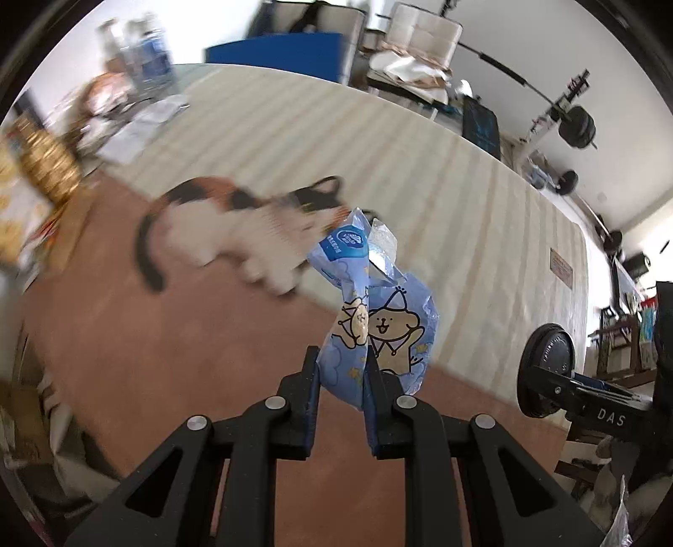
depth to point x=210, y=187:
12.0 inches.
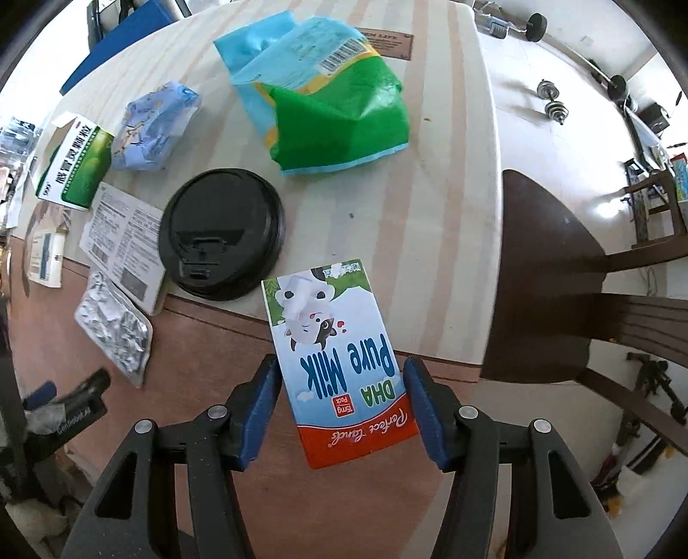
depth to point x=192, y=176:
6.6 inches.
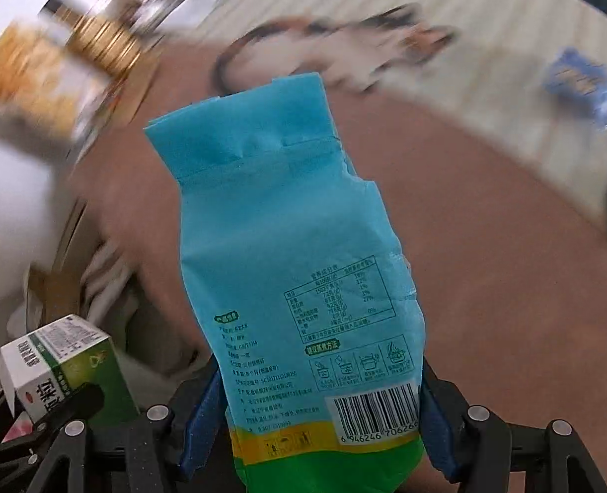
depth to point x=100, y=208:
14.1 inches.
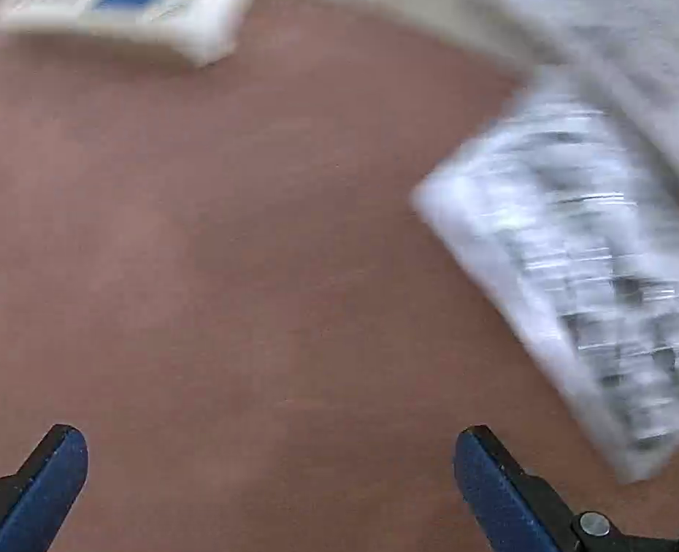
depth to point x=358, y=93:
4.6 inches.
